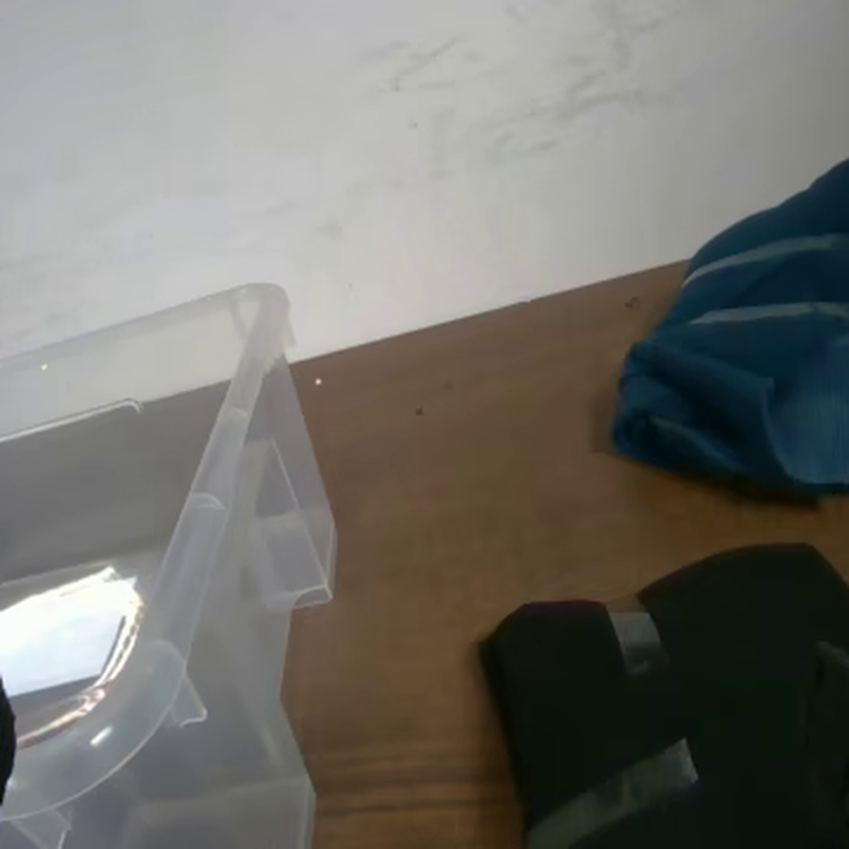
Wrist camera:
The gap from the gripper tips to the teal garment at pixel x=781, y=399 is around 0.285 m.
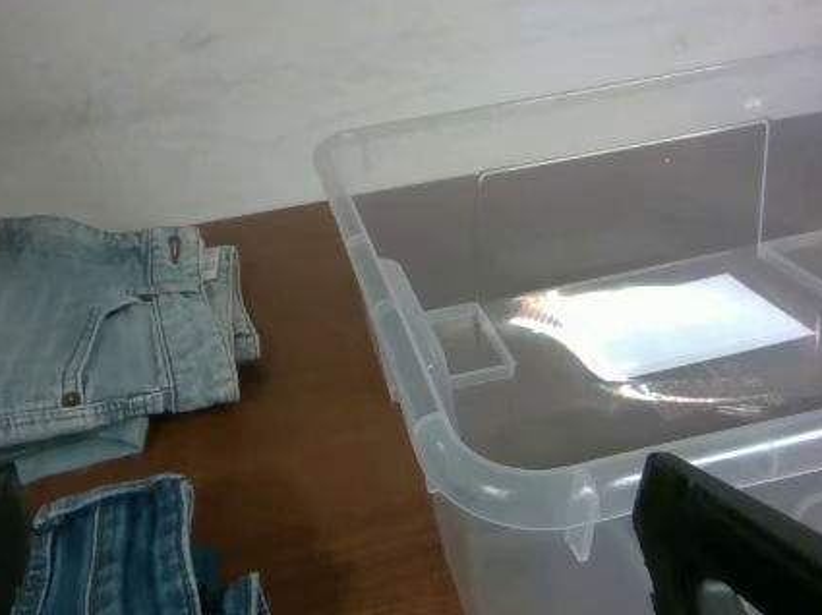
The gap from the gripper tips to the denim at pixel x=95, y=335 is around 0.334 m.
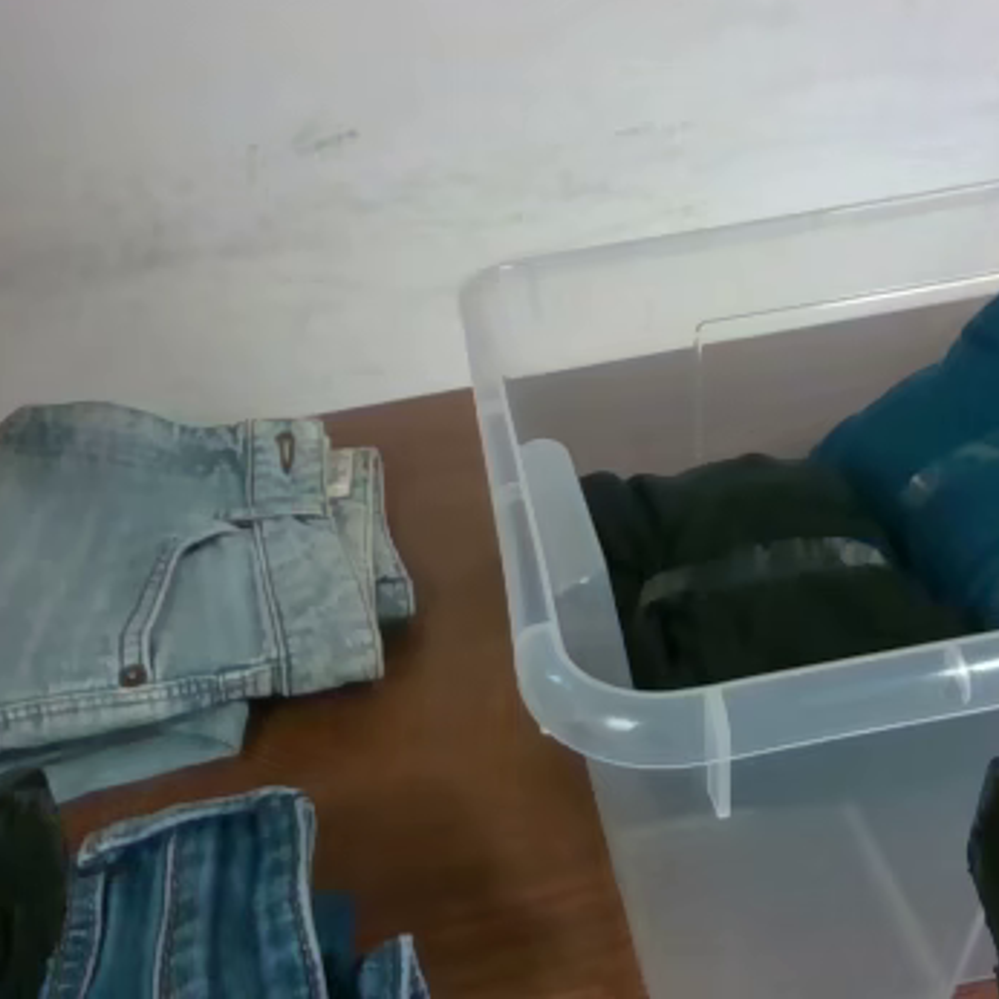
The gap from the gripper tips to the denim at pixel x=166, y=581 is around 0.333 m.
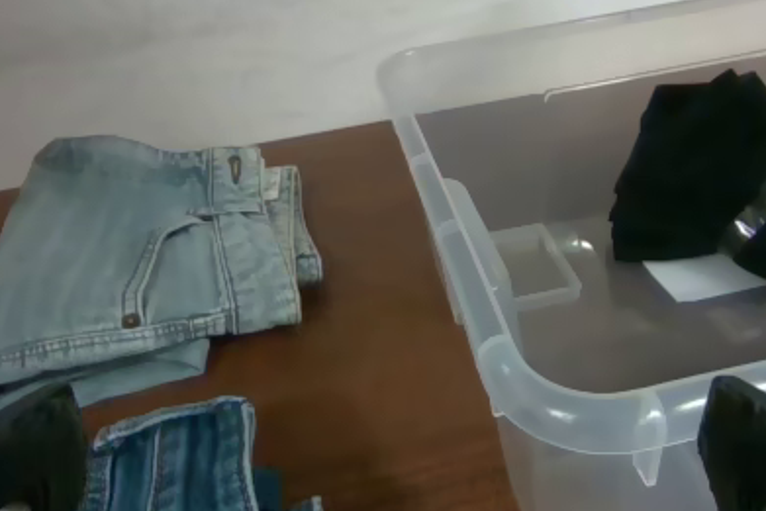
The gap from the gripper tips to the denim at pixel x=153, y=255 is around 0.335 m.
